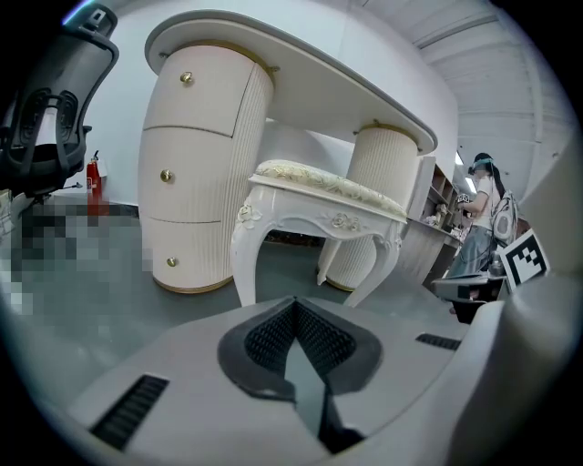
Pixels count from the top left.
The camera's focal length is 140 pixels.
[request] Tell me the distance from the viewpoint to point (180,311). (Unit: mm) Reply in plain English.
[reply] From where the picture was taken, point (180,311) is about 317 millimeters away.
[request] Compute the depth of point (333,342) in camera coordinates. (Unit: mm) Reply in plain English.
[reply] The camera sees point (333,342) at a depth of 67 millimeters.
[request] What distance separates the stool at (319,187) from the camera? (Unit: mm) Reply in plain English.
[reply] The distance from the camera to the stool at (319,187) comes out to 186 millimeters.
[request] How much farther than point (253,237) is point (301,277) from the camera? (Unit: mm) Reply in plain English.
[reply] The front-to-back separation from point (253,237) back to point (301,277) is 456 millimeters.
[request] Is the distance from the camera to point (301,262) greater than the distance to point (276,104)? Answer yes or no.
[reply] yes
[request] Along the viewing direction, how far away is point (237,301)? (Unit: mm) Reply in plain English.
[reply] Along the camera's viewing axis, point (237,301) is 429 millimeters out.
